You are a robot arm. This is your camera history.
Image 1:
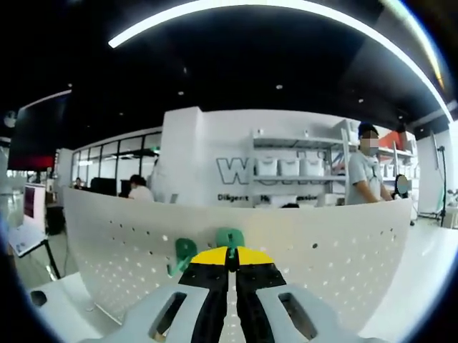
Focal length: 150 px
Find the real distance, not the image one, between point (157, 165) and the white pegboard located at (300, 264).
around 9.0 ft

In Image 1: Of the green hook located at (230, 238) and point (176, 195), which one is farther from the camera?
point (176, 195)

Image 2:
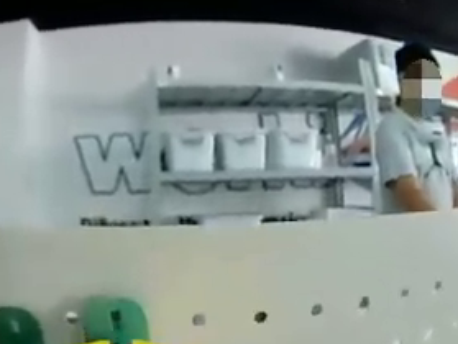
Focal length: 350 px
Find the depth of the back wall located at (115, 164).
around 8.3 ft

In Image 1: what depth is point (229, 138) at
around 8.9 ft

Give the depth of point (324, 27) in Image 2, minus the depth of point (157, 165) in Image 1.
1.6 ft

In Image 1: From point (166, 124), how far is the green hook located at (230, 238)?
around 9.9 ft

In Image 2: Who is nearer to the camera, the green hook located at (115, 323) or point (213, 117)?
the green hook located at (115, 323)

